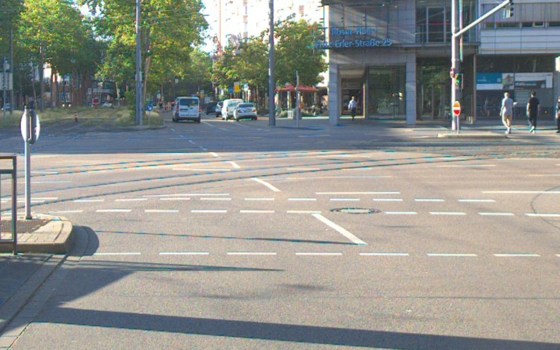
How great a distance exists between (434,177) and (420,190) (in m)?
2.54

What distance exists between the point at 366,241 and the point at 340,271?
211 cm

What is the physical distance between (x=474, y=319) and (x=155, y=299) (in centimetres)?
247

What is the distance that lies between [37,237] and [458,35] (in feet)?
166

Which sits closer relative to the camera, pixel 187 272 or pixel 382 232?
pixel 187 272

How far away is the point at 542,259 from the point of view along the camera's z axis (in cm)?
997

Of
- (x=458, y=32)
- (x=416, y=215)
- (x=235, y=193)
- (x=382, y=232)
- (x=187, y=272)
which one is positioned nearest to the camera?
(x=187, y=272)

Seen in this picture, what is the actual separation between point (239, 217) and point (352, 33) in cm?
5061

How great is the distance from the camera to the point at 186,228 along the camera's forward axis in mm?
11963

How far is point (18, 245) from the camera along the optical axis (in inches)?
387

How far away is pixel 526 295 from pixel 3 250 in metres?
5.22

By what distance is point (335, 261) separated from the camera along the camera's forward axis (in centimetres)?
970

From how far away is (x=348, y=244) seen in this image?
35.6 feet

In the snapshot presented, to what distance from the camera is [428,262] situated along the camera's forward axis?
9698 millimetres

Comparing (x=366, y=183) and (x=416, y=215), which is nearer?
(x=416, y=215)

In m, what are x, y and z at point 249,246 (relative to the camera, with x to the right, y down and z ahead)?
(-0.33, 0.74, 10.59)

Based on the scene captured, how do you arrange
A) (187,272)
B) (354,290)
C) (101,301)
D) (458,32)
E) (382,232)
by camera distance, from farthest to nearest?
1. (458,32)
2. (382,232)
3. (187,272)
4. (354,290)
5. (101,301)

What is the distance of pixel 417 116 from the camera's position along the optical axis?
73.0m

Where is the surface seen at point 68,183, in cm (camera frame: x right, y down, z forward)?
(-421, 17, 1914)

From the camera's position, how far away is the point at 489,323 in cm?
709

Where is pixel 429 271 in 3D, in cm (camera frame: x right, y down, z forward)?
(139, 85, 917)

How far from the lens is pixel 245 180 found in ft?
65.6
